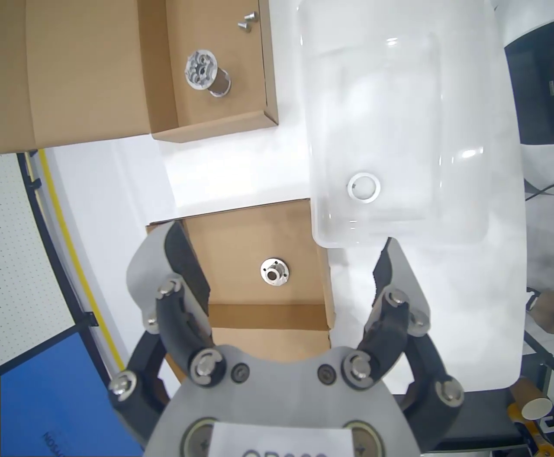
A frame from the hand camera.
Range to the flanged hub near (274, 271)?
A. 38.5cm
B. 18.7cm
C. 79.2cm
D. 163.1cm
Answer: A. 38.5cm
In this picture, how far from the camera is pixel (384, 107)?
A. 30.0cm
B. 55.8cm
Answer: A. 30.0cm
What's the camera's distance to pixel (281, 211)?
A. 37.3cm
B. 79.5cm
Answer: A. 37.3cm
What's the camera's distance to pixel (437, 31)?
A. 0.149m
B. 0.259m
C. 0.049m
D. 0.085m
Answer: B. 0.259m
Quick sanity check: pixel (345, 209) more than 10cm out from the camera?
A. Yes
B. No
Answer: A. Yes
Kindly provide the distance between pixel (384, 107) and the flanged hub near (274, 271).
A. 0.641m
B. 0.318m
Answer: B. 0.318m
